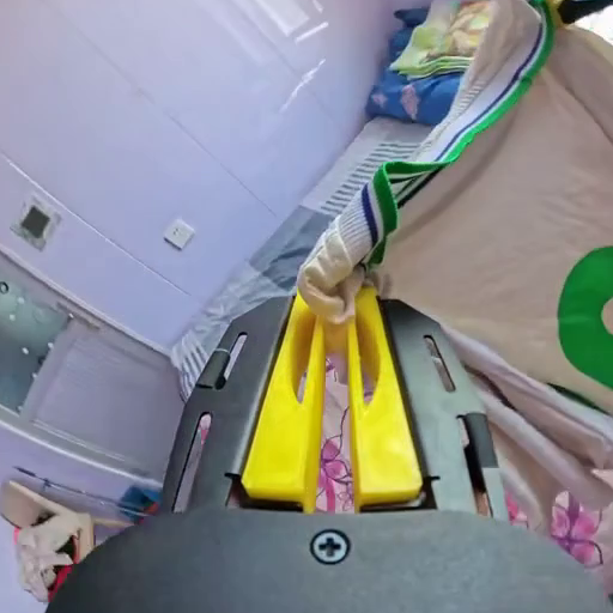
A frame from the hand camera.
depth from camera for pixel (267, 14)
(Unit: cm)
133
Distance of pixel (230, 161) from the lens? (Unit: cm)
160
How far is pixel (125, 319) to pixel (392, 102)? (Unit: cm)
181
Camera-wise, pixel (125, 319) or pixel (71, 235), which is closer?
pixel (71, 235)
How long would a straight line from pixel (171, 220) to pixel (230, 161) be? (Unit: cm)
42
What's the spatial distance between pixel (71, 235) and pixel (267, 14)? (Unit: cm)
147
